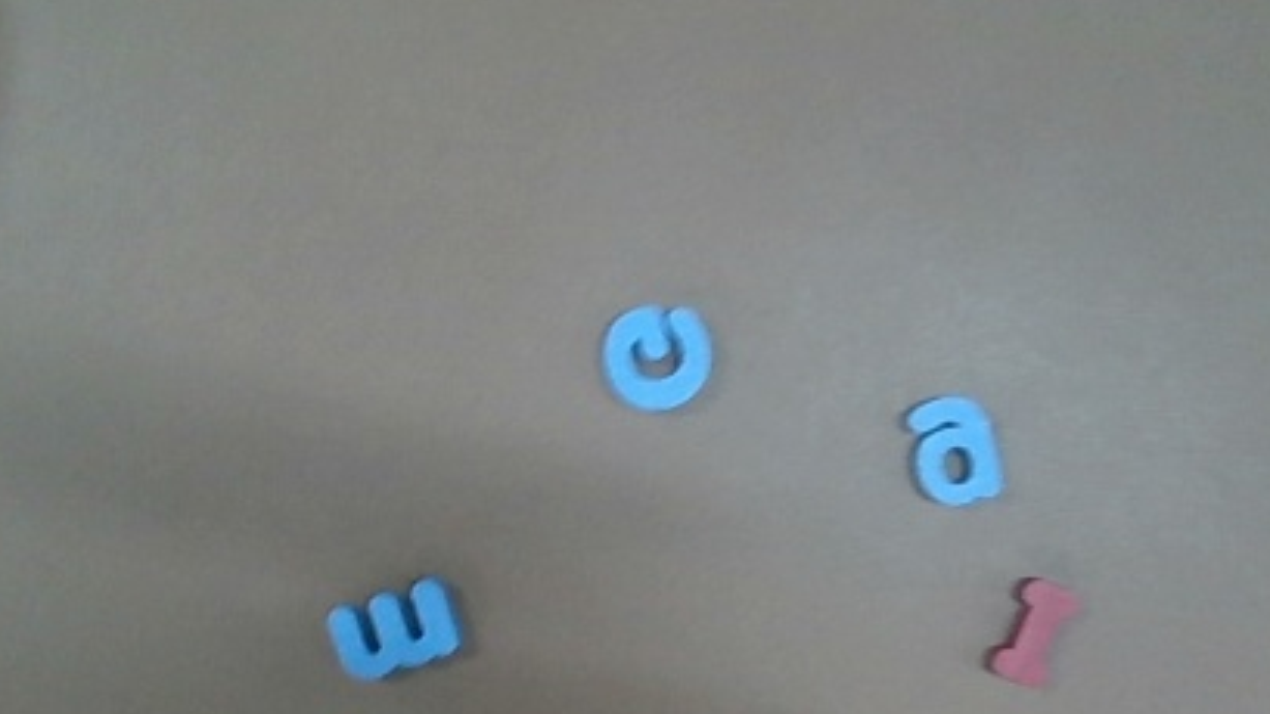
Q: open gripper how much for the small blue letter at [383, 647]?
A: ~0.024 m
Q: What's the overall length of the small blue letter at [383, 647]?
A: ~0.038 m
